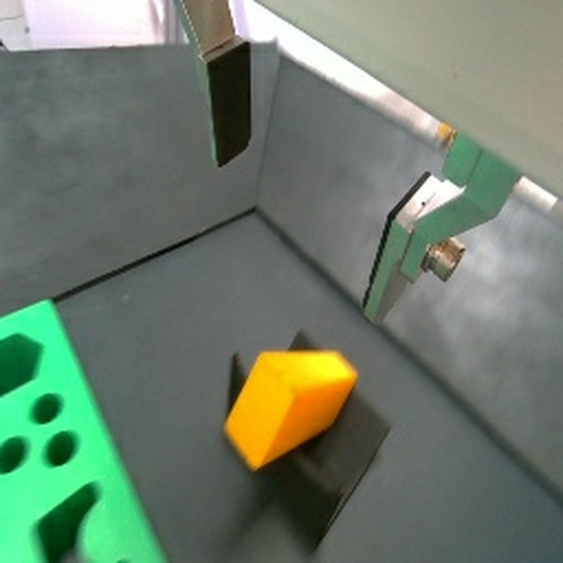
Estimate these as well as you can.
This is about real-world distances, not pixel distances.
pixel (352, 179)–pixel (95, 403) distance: 39.8 cm
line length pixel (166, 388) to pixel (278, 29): 62.5 cm
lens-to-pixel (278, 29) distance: 72.7 cm
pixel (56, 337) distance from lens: 30.5 cm
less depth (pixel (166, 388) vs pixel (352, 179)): pixel (166, 388)
